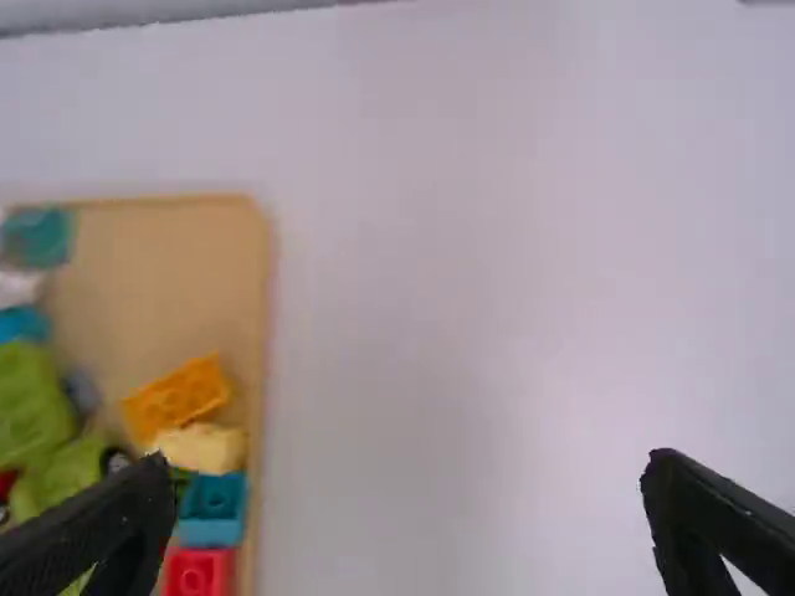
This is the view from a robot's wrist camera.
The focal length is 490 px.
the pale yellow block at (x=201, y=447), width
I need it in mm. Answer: The pale yellow block at (x=201, y=447): about 28 mm.
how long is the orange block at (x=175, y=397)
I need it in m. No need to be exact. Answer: Around 0.07 m, longest side.
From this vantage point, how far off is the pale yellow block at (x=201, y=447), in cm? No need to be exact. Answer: About 28 cm from the camera.
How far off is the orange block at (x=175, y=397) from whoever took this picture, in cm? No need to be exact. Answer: Estimated at 30 cm.
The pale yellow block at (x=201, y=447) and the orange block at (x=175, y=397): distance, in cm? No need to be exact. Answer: roughly 4 cm
